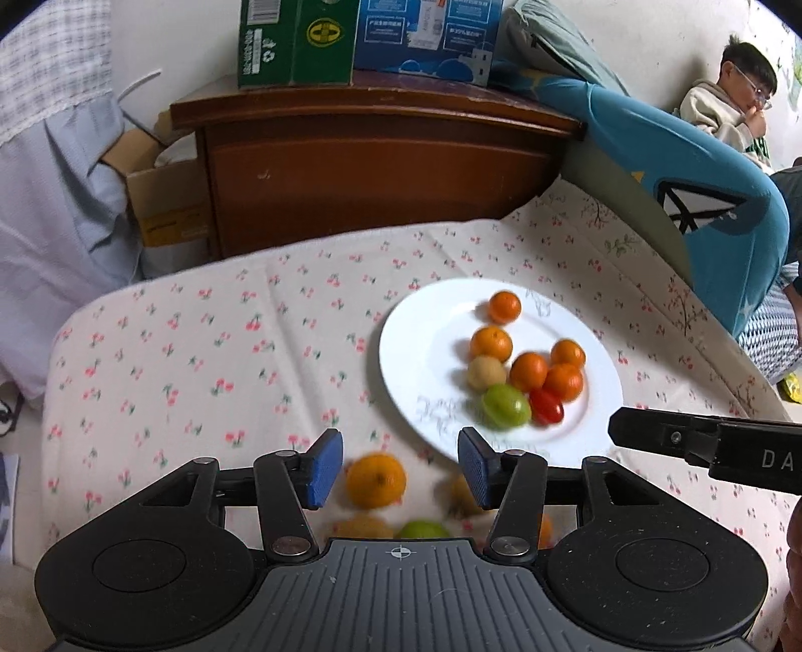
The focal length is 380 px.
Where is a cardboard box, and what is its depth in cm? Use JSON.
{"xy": [160, 200], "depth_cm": 43.1}
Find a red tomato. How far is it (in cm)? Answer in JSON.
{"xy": [546, 406], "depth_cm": 25.1}
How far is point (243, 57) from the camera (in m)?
0.25
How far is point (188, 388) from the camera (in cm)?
24.4
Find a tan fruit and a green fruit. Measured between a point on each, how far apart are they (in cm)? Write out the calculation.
Tan fruit: pixel (486, 374), depth ≈ 25.8 cm
Green fruit: pixel (505, 405), depth ≈ 24.1 cm
Difference across the image ≈ 2.2 cm
Depth difference = 25.8 - 24.1 = 1.7 cm
Straight-line distance = √(difference across the image² + depth difference²) = √(2.2² + 1.7²) = 2.8 cm
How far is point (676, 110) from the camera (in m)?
0.68
